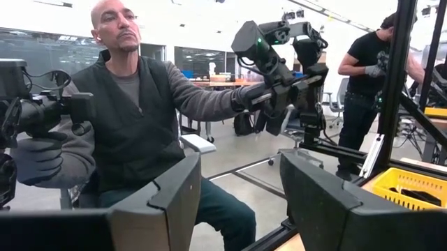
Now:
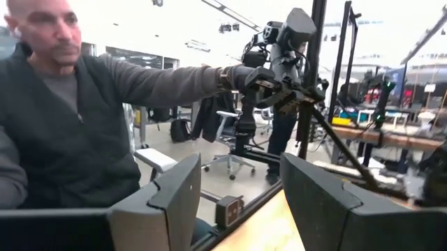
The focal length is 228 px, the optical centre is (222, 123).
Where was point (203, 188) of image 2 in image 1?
[267, 182]
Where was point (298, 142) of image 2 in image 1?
[381, 135]
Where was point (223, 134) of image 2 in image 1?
[288, 127]
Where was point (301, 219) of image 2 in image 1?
on the gripper
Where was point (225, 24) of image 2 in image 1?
[289, 12]
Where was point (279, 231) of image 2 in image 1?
hidden
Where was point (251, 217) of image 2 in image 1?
hidden
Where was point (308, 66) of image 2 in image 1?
[394, 47]
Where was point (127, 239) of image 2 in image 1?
on the gripper
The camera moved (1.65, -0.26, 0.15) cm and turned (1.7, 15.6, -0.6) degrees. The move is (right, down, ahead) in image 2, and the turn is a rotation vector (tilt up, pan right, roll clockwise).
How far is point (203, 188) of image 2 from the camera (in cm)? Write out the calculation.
Same point in image 1: (267, 182)
Lens distortion: small
Without the rotation = (267, 182) rotated by (-1.7, -15.6, 0.6) degrees = (204, 188)
Shift in x = 204 - 203 = 1 px, too small to triangulate
Depth by eye ≈ 252.8 cm
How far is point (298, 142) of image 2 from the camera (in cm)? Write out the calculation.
Same point in image 1: (381, 135)
Lens distortion: small
Without the rotation = (381, 135) rotated by (-1.7, -15.6, 0.6) degrees = (302, 141)
Shift in x = 302 - 298 = 4 px, too small to triangulate
Depth by eye ≈ 78.2 cm
